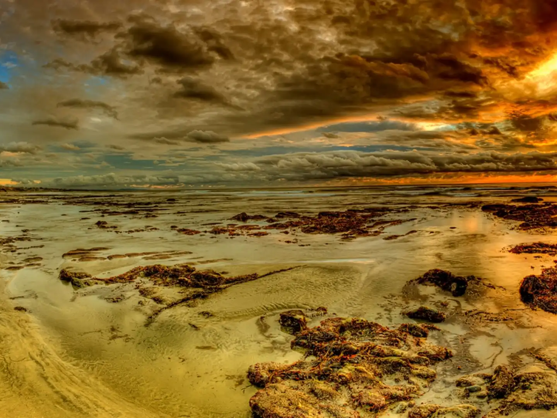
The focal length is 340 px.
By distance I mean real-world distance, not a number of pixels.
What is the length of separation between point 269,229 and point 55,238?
31.9 ft

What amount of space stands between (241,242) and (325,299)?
7.39 meters

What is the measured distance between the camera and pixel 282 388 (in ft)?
13.1

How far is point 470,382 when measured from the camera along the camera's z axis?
12.9ft

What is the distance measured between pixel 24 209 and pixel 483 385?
3923cm

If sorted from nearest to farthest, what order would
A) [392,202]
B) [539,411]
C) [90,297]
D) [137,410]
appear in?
[539,411], [137,410], [90,297], [392,202]

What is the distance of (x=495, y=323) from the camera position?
5549mm

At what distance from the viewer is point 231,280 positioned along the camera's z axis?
8.51m

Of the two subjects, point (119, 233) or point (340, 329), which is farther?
point (119, 233)

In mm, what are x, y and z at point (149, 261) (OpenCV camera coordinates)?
(-4016, 1646, 10733)

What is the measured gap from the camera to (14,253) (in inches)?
484

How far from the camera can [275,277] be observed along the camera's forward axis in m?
8.65

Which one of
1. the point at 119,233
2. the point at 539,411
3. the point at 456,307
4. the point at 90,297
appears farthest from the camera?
the point at 119,233

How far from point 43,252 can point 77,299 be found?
6.37 metres

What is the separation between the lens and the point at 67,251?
12.4m

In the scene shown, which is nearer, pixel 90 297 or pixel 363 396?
pixel 363 396

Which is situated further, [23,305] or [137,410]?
[23,305]

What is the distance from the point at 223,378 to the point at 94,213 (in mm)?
28805

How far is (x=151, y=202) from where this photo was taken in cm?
4521

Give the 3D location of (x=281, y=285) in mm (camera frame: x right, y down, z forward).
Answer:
(91, 1829, 8043)

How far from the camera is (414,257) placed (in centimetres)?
1029

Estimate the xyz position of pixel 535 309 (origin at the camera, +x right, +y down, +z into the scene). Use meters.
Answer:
(4.74, 1.85, 5.97)

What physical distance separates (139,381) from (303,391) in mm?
2242
